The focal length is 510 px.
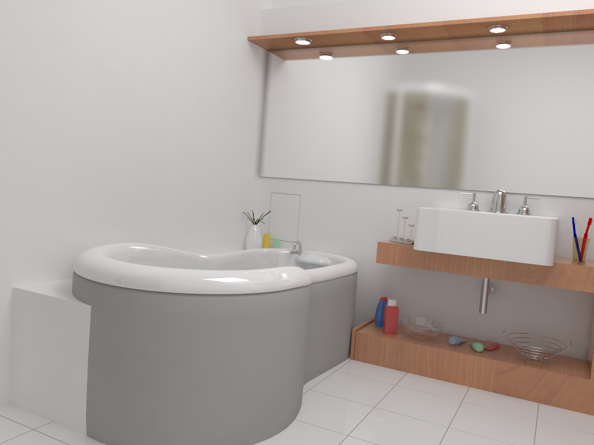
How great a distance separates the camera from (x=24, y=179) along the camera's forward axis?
2090mm

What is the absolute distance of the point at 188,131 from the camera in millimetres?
2954

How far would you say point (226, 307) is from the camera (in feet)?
5.98

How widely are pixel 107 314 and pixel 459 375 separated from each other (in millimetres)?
1846

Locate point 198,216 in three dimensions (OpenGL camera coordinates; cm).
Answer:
(-60, 4, -312)

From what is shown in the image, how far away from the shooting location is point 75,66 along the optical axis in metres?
2.25

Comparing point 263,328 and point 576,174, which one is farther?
point 576,174

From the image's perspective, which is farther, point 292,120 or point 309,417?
point 292,120

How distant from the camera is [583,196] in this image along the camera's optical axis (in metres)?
2.76

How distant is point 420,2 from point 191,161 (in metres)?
1.63

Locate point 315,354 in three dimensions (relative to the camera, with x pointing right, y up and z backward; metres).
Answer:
(0.10, -0.68, -2.65)

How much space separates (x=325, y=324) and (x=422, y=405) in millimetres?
619

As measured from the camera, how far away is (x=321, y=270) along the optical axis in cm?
266

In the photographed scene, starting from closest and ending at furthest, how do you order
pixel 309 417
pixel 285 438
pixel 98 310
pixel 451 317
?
pixel 98 310 → pixel 285 438 → pixel 309 417 → pixel 451 317

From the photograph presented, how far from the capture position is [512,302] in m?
2.94

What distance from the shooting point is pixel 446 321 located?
311 centimetres

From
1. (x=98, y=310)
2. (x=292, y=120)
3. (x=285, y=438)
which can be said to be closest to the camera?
(x=98, y=310)

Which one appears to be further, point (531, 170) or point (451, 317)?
point (451, 317)

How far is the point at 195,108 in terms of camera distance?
2990mm

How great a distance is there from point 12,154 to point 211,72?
138 centimetres

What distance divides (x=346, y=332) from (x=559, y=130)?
1.62 metres

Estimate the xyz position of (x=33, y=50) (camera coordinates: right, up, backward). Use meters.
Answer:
(-1.06, 0.69, -2.07)

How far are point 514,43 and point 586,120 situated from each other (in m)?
0.59
